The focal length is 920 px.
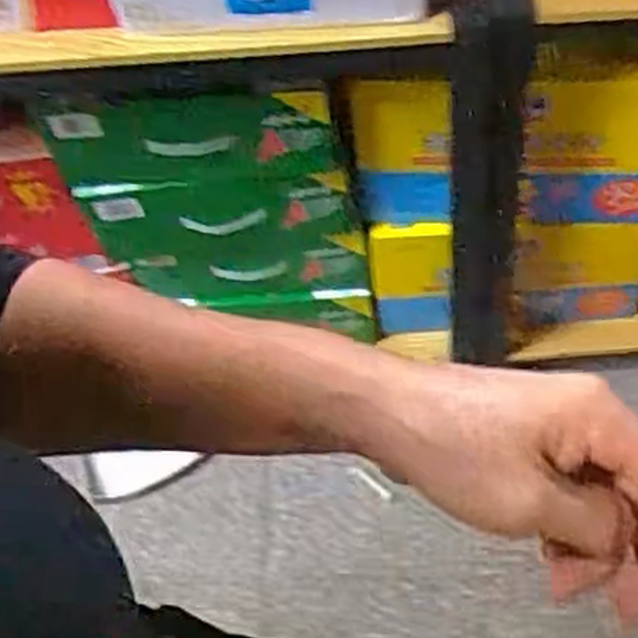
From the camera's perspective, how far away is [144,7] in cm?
85.5

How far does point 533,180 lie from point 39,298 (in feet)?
2.804

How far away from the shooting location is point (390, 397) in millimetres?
348

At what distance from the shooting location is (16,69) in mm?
924

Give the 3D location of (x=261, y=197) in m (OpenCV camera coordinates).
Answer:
(-0.071, -0.153, 1.157)

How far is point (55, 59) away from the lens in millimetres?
909

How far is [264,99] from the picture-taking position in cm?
99.5

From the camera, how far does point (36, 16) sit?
87.5cm

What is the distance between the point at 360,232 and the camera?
4.159 ft

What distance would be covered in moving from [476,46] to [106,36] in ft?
1.204

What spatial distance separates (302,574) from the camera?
144.8cm

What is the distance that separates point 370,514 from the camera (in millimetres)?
1475

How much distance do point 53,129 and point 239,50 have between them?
0.286 m

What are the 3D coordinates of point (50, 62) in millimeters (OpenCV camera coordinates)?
(-263, -253, 911)

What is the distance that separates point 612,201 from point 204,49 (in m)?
0.592

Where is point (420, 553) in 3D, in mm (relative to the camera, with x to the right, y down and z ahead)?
(156, 338, 1439)
